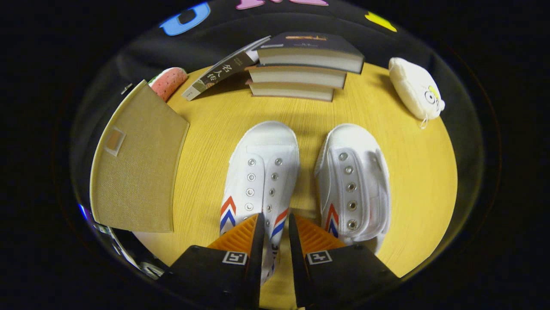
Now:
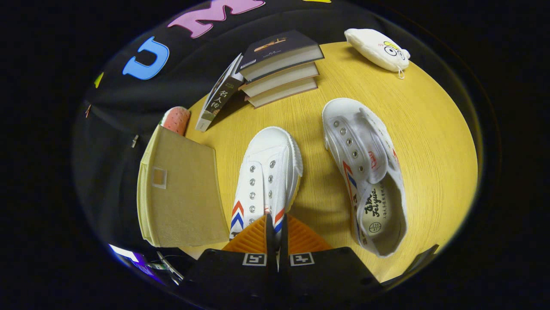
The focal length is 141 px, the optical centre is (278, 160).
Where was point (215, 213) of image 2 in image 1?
[163, 199]
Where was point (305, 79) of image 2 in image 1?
[325, 87]
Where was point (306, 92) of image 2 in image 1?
[316, 101]
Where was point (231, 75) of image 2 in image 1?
[246, 51]
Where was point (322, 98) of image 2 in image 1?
[331, 115]
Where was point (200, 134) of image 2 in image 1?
[184, 102]
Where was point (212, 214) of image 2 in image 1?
[158, 199]
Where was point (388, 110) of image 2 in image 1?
[393, 156]
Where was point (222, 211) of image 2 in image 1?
[171, 198]
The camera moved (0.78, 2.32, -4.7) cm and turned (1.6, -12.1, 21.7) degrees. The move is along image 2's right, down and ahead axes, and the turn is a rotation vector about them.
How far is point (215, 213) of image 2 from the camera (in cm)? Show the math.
In image 1: (163, 199)
Lens distortion: too large to triangulate
Depth by eye ~ 26.0 cm
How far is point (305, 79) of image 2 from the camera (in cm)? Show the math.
In image 1: (325, 87)
Lens distortion: too large to triangulate
Depth by eye ~ 24.0 cm
